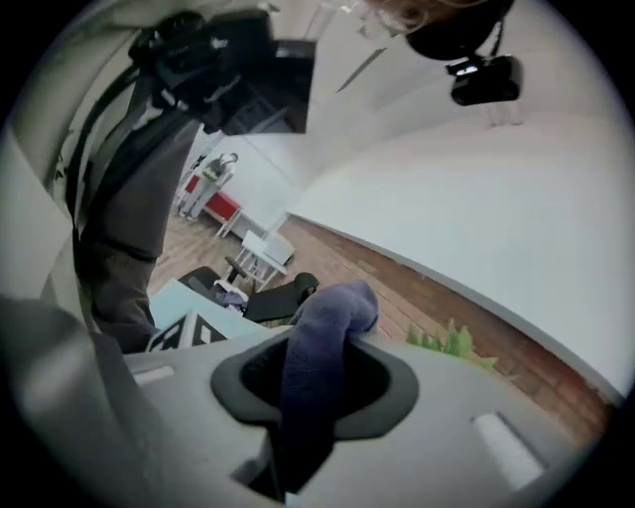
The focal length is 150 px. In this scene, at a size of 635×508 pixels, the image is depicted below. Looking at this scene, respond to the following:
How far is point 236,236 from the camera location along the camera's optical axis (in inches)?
129.45

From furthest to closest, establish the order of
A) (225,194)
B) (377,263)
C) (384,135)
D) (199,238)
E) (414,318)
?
(225,194)
(199,238)
(384,135)
(377,263)
(414,318)

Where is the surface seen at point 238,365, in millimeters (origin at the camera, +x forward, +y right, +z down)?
(53, -35, 49)

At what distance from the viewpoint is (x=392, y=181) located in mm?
1036

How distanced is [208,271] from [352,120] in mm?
2648

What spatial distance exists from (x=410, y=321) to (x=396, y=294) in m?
0.158

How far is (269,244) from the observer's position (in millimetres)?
1743

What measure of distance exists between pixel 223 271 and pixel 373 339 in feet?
7.970

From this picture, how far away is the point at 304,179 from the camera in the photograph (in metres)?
3.139

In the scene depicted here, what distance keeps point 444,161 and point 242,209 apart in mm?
3347

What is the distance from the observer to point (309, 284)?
1.001 meters

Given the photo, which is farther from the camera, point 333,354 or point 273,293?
point 273,293

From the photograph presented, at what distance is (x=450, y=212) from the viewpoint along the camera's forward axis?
1.780ft

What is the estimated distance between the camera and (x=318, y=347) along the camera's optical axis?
0.080m

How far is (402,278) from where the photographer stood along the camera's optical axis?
70.5 centimetres

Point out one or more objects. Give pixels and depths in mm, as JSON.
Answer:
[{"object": "dark cloth", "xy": [327, 318], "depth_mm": 88}]

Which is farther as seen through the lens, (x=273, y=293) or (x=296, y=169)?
(x=296, y=169)

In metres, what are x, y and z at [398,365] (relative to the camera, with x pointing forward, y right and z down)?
(0.054, 0.037, 0.051)
